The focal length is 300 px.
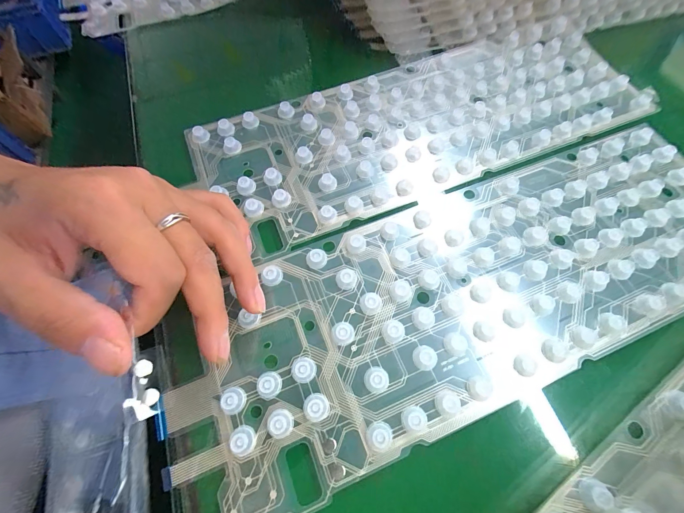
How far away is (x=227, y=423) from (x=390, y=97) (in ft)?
0.80

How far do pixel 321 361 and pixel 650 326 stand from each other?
0.18 meters

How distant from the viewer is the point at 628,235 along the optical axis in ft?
0.61

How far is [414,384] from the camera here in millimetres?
153

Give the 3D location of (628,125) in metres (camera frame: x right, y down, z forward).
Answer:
(0.212, -0.097, 0.221)

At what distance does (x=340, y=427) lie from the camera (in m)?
0.14

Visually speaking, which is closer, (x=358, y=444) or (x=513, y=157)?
(x=358, y=444)

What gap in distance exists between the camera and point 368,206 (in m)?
0.19

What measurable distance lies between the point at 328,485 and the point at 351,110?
23.5cm

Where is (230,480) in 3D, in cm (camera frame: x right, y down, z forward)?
(-5.2, 10.4, 13.7)

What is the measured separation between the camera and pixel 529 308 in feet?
0.55

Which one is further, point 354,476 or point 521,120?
point 521,120

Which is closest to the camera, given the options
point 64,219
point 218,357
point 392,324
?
point 64,219

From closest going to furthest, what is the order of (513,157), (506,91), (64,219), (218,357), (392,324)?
(64,219)
(218,357)
(392,324)
(513,157)
(506,91)

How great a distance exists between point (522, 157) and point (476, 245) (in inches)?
3.26

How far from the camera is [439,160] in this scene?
20.9 cm

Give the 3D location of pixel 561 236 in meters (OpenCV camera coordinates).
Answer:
(0.137, -0.012, 0.185)

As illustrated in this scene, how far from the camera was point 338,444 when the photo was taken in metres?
0.14

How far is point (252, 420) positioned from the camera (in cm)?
14.7

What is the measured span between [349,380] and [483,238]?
117mm

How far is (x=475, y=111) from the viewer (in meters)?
0.23

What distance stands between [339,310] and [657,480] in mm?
164

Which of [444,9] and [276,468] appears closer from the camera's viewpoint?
[276,468]
